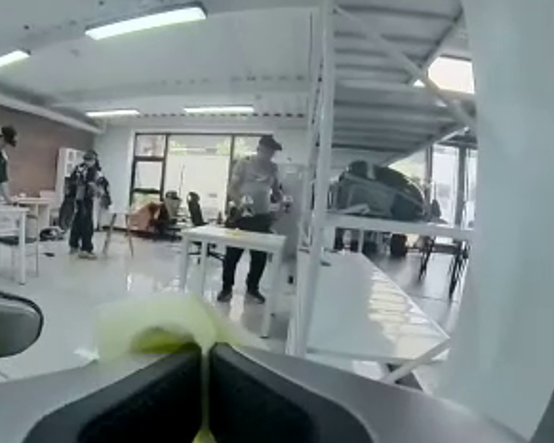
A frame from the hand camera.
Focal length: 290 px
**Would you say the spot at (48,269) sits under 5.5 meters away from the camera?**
yes

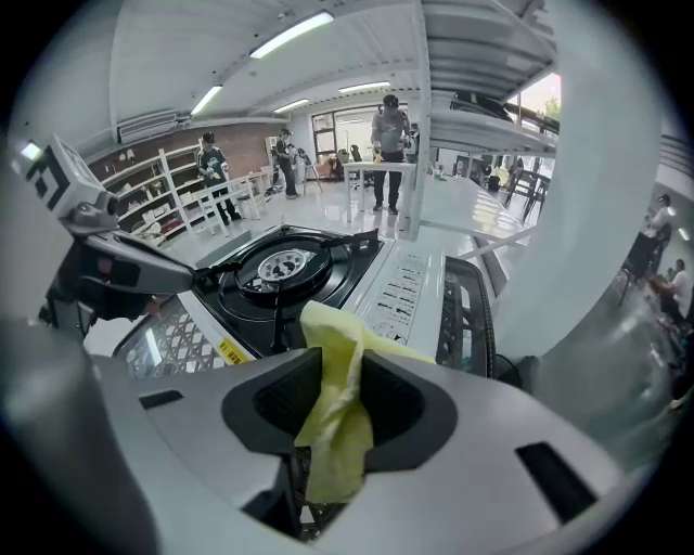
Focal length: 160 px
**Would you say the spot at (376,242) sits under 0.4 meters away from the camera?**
yes

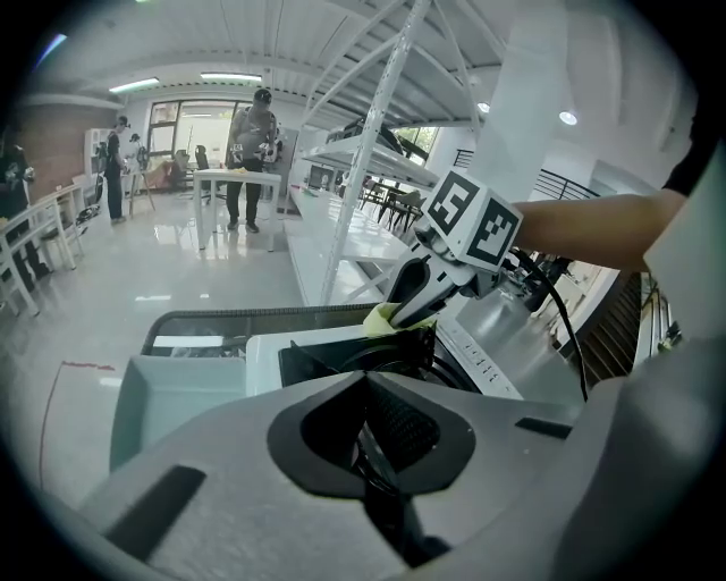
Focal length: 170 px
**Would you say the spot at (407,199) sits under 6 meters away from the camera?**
yes

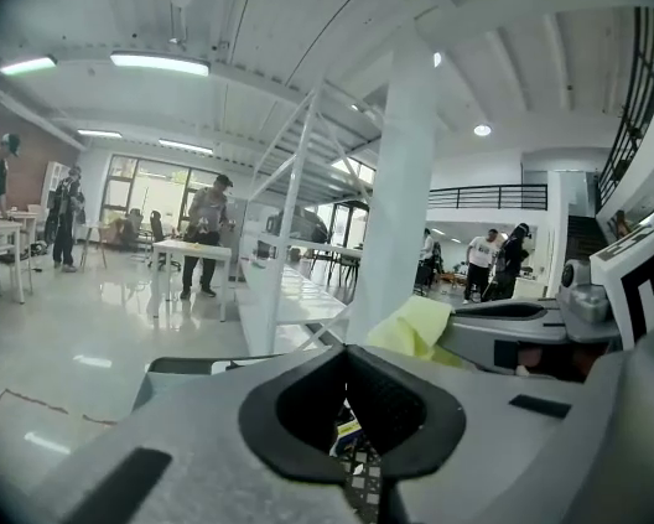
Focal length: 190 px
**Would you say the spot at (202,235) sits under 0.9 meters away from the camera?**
no

